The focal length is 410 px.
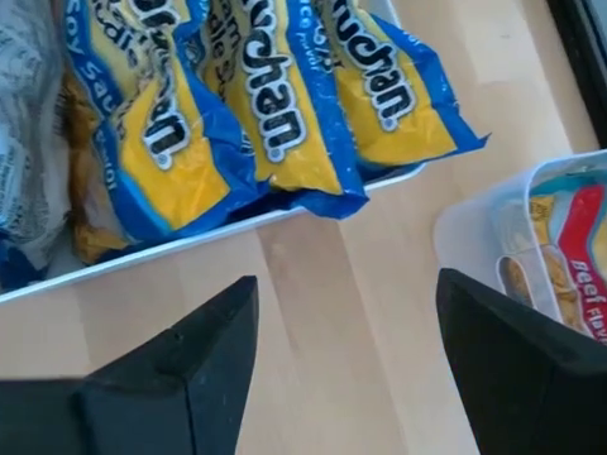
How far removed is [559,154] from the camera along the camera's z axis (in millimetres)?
305

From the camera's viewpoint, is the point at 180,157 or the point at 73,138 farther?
the point at 73,138

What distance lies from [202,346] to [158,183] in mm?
69

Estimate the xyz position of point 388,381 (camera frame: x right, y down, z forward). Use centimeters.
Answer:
(4.9, 8.8, 23.3)

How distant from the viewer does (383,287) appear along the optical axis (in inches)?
9.60

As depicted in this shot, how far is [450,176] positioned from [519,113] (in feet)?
0.28

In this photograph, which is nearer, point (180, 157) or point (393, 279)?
point (180, 157)

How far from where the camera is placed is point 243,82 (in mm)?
128

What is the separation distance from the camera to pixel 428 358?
0.24 meters

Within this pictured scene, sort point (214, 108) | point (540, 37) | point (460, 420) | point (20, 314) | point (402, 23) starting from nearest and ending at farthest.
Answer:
1. point (214, 108)
2. point (20, 314)
3. point (460, 420)
4. point (402, 23)
5. point (540, 37)

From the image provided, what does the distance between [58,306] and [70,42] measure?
11.3cm

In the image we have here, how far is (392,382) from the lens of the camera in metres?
0.23

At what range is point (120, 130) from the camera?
0.12 metres

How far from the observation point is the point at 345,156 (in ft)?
0.43

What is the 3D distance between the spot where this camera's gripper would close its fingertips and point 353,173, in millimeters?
42

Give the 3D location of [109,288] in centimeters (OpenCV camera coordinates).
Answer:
(-9.2, 2.9, 19.4)

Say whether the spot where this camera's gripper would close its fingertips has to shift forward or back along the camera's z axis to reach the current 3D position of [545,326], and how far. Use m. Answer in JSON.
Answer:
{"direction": "back", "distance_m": 0.035}

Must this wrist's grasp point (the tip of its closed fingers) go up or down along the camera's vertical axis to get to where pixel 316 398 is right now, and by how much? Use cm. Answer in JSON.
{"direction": "down", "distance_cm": 7.3}

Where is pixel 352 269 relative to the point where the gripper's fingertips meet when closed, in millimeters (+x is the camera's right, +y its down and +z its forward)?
(18, 6, 130)

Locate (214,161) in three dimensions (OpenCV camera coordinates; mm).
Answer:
(-25, -19, 117)

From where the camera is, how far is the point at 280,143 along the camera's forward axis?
4.95 inches

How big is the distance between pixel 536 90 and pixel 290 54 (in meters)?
0.26

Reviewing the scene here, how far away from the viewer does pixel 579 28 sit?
32.9 cm

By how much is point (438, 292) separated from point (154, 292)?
0.479ft

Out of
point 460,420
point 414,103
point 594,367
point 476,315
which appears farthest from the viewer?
point 460,420

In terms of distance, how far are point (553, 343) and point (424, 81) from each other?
0.343ft
